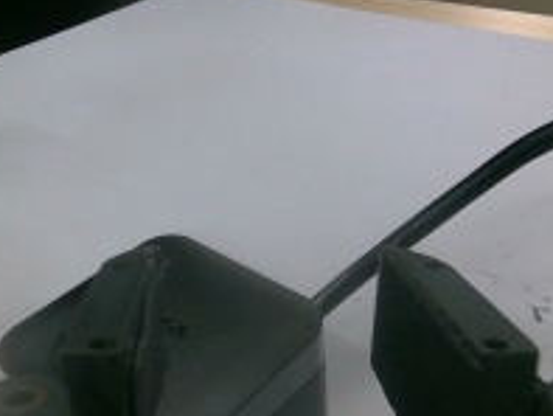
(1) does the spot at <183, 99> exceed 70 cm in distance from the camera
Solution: No.
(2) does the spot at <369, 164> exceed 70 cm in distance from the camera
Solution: No.
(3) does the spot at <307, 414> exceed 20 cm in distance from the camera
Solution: No.
